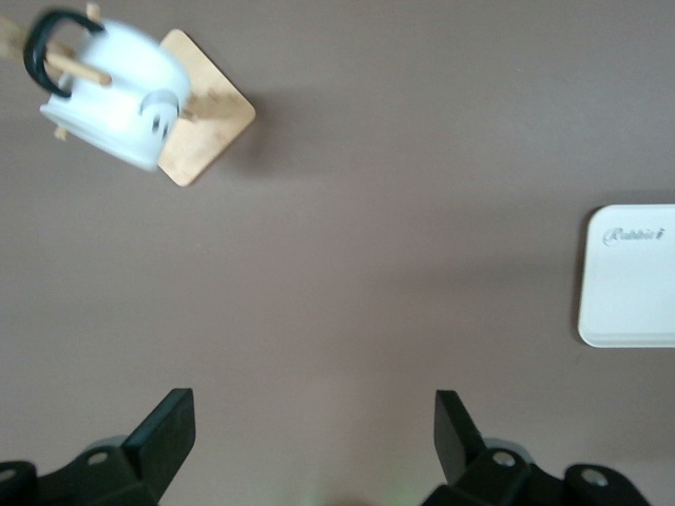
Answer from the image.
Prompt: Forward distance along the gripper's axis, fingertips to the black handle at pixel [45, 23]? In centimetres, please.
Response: 14.3 centimetres ahead.

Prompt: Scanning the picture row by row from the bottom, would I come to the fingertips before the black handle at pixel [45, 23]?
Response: Yes.

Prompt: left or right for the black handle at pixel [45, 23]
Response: That's left.

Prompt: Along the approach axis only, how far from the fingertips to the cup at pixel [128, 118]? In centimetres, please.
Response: 17.6 centimetres.

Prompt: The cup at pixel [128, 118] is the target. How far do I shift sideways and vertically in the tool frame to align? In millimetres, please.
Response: It's 161 millimetres left and 159 millimetres up.

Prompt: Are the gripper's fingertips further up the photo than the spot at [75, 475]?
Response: Yes.

